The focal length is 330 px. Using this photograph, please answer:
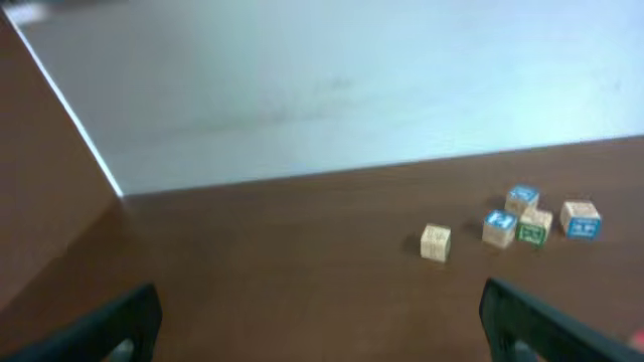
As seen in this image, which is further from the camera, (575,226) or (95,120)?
(95,120)

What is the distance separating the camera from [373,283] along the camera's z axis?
406 millimetres

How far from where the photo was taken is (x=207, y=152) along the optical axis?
26.22 inches

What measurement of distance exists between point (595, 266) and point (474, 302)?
150mm

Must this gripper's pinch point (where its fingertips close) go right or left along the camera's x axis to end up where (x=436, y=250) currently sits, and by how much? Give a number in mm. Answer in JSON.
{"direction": "right", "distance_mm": 143}

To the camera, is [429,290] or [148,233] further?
[148,233]

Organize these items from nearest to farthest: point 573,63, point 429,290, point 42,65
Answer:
point 429,290
point 573,63
point 42,65

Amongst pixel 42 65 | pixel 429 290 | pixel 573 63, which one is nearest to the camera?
pixel 429 290

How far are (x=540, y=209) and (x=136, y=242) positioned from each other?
0.64 meters

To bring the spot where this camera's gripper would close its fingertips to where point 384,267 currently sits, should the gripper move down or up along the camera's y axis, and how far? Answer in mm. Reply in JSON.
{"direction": "down", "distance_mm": 77}

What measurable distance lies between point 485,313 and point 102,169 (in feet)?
2.61

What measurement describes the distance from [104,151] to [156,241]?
0.919ft

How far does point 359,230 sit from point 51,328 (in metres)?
0.44

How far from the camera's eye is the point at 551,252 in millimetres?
398

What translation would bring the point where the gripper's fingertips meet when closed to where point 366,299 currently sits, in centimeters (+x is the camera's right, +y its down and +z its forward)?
(5.3, 10.5, 29.2)

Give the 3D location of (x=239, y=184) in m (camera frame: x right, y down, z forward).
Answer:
(-0.168, 0.005, 0.663)

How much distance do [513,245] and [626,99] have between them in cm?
37.0

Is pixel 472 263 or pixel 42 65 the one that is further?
pixel 42 65

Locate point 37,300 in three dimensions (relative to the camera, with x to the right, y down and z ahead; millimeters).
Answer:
(-421, 174, 478)

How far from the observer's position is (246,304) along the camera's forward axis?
0.41 m

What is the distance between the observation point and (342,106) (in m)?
0.59

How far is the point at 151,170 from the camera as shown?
27.60 inches

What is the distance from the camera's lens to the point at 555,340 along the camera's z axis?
0.07 metres

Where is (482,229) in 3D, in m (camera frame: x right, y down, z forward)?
(0.220, 0.066, 0.449)

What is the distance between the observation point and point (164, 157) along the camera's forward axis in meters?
0.68

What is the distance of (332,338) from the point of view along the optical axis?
1.158 ft

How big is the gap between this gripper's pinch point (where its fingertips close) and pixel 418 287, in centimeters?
32.9
